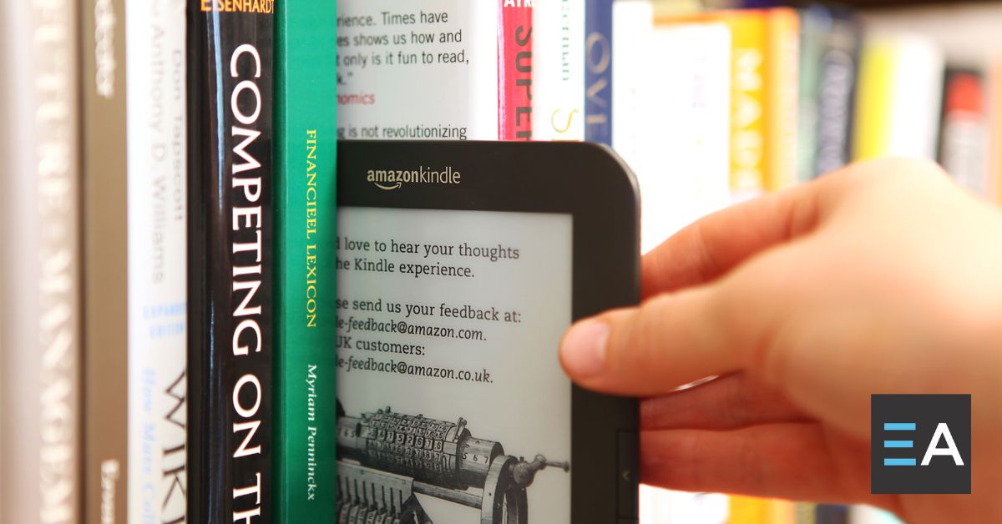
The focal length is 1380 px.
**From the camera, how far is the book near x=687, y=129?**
56.7 cm.

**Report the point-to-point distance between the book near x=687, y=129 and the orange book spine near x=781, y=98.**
8.0 cm.

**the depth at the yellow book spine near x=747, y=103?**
62.1 cm.

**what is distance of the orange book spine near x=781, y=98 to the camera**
62.5 cm.

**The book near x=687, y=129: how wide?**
3.4 cm.

